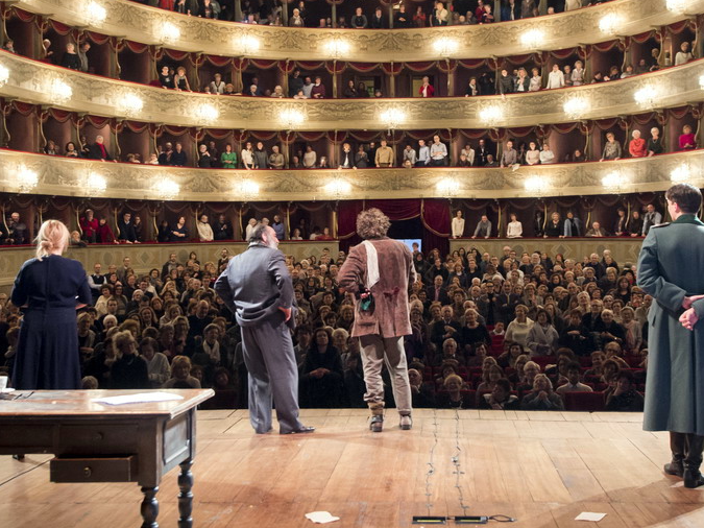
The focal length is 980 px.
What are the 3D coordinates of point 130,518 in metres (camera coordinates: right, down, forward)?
(-1.24, 1.42, 5.67)

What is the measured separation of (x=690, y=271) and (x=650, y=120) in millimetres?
14831

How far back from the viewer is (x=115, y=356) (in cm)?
901

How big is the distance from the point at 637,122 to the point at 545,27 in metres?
2.89

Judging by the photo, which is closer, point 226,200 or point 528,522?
point 528,522

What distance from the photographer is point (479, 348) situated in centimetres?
1134

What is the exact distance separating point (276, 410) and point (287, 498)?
6.29 ft

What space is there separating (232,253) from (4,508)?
607 inches

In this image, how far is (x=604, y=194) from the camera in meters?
20.9

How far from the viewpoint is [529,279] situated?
16617mm

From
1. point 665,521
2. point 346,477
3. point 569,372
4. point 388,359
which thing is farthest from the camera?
point 569,372

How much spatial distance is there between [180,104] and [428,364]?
37.0 ft

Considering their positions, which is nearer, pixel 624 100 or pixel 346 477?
pixel 346 477

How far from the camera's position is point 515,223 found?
21.8m

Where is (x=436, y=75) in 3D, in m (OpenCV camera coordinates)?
(1.98, -4.41, 22.53)

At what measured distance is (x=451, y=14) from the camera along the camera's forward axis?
2216 cm

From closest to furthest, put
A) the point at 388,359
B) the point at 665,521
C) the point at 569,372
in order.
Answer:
1. the point at 665,521
2. the point at 388,359
3. the point at 569,372

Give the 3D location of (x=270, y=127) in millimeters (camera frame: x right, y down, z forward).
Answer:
(-1828, -3084, 21902)

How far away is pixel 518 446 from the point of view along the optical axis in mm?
7421

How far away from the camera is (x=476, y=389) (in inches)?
415

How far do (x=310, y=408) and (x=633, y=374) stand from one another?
12.6 feet

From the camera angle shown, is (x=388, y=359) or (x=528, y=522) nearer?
(x=528, y=522)

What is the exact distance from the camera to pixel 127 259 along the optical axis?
63.9ft
